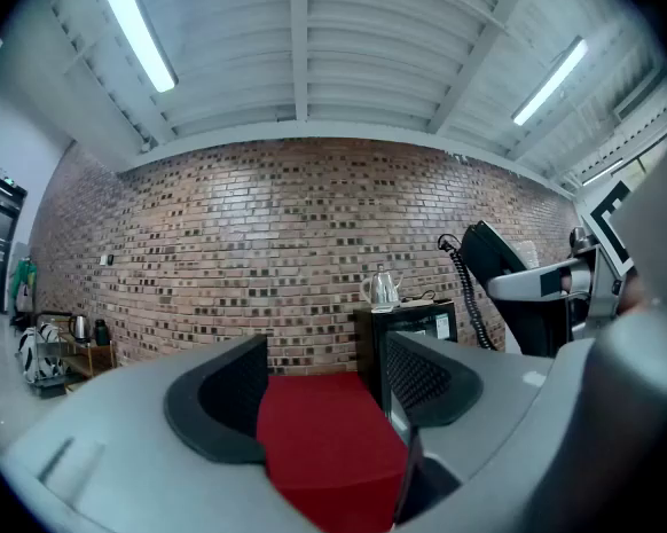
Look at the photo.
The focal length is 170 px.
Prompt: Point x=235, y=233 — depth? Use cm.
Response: 101.7 cm.

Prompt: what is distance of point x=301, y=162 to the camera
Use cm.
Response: 117.9 cm.

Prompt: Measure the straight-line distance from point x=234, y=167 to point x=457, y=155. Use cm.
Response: 223.4 cm.

